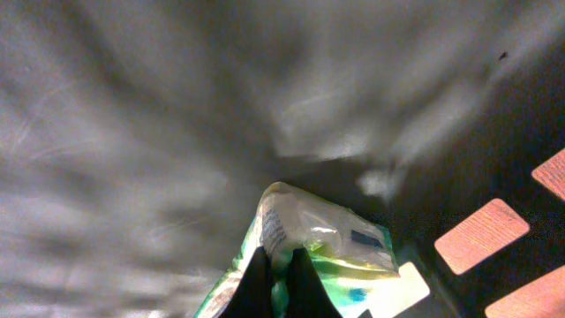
Between the spot at pixel (369, 69) and the spot at pixel (39, 267), the one that lies farther from the camera is the spot at pixel (39, 267).
Between the spot at pixel (363, 14) and the spot at pixel (479, 110), the one that lies farther from the camera is the spot at pixel (479, 110).
Relative to the camera, the spot at pixel (273, 100) sits at a depth of 2.9 in.
The depth at the spot at pixel (213, 84) is 2.7 in.
In the real scene, the spot at pixel (363, 14) and the spot at pixel (356, 73) are separated by 0.6 in, point to point.
The estimated depth of the spot at pixel (356, 73) from the camera is 2.9 in.
A string stretched from the spot at pixel (273, 100) to the spot at pixel (213, 84) would measure 0.6 in.
